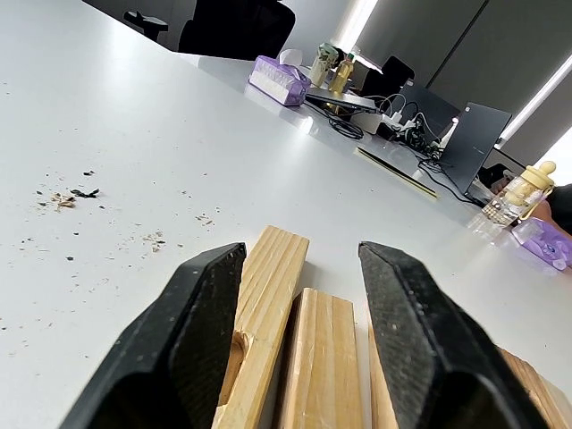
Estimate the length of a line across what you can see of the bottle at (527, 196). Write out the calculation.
True size ≈ 8.4 cm
Endpoints: (511, 181), (536, 205)
Size in pixels = sqrt((536 - 511)^2 + (205 - 181)^2) = 35 px
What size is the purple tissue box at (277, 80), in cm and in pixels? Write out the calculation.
True size ≈ 12.1 cm
Endpoints: (253, 71), (305, 92)
Size in pixels = sqrt((305 - 253)^2 + (92 - 71)^2) = 56 px
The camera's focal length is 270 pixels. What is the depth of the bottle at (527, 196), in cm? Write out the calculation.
Distance = focal length * true size / size in pixels = 270 * 8.4 / 35 = 64.8 cm
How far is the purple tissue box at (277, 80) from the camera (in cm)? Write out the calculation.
Distance = focal length * true size / size in pixels = 270 * 12.1 / 56 = 58.3 cm
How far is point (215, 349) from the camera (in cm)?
7.1
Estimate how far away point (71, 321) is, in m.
0.112
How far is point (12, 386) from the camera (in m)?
0.088
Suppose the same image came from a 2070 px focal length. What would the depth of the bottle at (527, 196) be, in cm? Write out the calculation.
Distance = focal length * true size / size in pixels = 2070 * 8.4 / 35 = 496.8 cm
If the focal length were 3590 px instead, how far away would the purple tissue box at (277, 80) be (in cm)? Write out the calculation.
Distance = focal length * true size / size in pixels = 3590 * 12.1 / 56 = 775.7 cm
